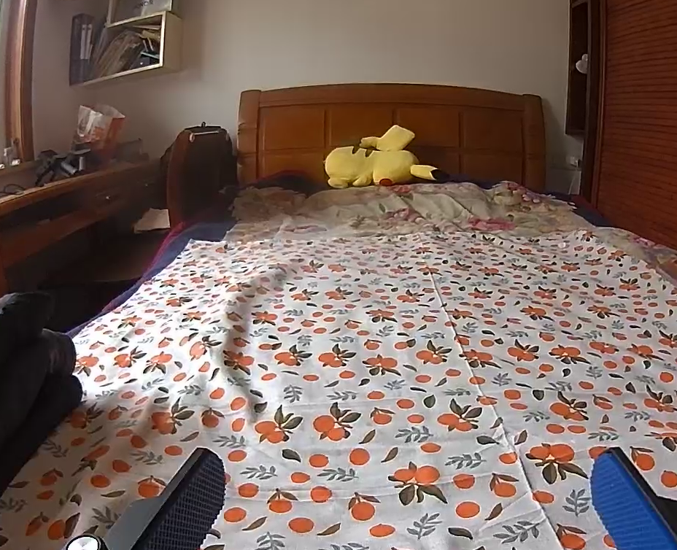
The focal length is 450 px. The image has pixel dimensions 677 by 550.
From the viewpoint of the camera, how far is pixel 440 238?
128.8cm

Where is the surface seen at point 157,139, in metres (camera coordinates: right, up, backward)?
(-1.010, 0.756, -2.266)

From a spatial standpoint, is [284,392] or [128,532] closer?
[128,532]

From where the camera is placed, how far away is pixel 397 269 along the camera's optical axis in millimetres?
1047

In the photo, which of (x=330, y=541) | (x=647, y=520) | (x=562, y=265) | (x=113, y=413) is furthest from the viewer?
(x=562, y=265)

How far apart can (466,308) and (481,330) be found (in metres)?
0.105

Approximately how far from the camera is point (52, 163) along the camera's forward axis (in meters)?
1.715

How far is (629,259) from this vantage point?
930mm

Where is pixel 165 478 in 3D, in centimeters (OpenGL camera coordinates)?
(-18.3, -19.8, -40.0)

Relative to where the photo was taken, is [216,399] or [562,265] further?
[562,265]

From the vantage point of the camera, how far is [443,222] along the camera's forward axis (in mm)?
1500

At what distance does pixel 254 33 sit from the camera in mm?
2094

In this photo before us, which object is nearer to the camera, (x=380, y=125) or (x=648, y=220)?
(x=648, y=220)

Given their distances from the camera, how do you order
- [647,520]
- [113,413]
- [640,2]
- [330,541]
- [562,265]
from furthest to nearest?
[640,2] → [562,265] → [113,413] → [330,541] → [647,520]

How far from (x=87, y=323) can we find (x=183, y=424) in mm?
489

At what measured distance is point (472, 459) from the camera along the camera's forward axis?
40.4 centimetres

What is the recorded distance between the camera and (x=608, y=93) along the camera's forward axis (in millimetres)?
1564

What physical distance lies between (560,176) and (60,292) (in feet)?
7.865

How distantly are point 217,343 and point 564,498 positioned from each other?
1.741ft

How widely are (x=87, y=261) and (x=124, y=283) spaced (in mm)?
392

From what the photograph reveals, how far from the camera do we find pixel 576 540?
0.904 ft

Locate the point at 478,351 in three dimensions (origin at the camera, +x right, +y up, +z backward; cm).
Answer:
(20.8, -11.4, -63.9)

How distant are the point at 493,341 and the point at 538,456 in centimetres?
29.4
